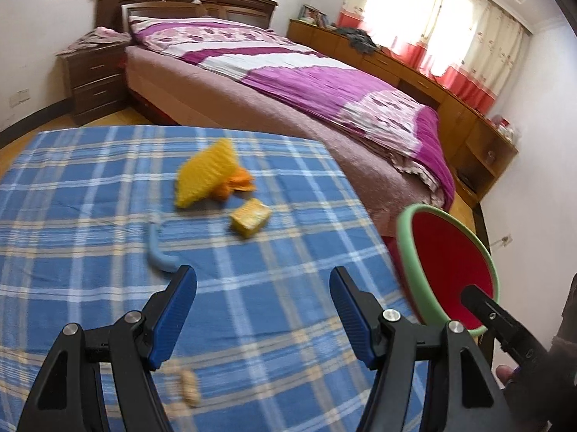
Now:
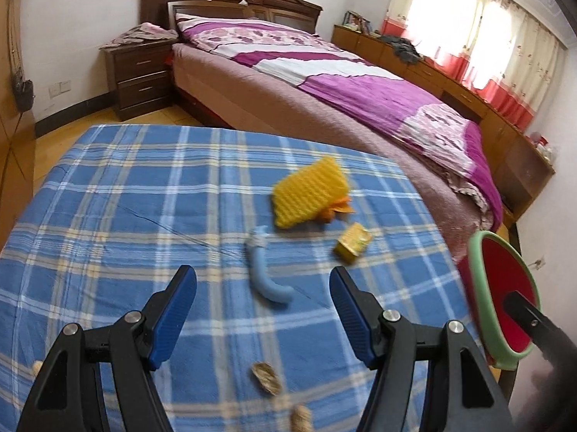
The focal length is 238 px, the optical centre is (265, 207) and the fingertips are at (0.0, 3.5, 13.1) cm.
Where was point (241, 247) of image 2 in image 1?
[142, 226]
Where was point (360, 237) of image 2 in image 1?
[255, 212]
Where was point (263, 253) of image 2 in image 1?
[156, 229]
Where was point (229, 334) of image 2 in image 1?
[125, 299]
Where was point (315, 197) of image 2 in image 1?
[207, 176]
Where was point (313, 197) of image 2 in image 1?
[205, 177]
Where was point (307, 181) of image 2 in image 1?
[201, 163]
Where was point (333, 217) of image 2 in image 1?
[230, 195]
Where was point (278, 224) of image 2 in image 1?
[177, 204]
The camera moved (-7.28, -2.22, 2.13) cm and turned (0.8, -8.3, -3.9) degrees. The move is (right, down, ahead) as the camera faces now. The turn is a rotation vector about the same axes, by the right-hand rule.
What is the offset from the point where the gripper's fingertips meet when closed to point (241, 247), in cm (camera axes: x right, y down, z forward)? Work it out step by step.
Match in image 1: (142, 226)
Lens distortion: too large to triangulate
Depth: about 21.9 cm
Right of the camera = (x - centre x) * depth / focal length = (241 - 265) * 21.9 / 238 = -2.2 cm
Down from the camera = (y - centre y) * depth / focal length = (247 - 207) * 21.9 / 238 = 3.7 cm
Offset = (right, down, depth) - fingertips = (-2.2, 3.7, 21.9) - (0.0, 3.5, 13.1) = (-2.2, 0.2, 8.8) cm
Is that point where the fingertips would close? no
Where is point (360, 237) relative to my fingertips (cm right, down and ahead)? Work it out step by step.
Match in image 1: (255, 212)
Lens distortion: too large to triangulate
Depth: about 23.4 cm
Right of the camera: about 9.9 cm
Down from the camera: about 3.2 cm
Offset = (right, down, depth) - fingertips = (9.9, 3.2, 23.4) - (0.0, 3.5, 13.1) = (9.9, -0.3, 10.3) cm
Is that point where the fingertips would close? no
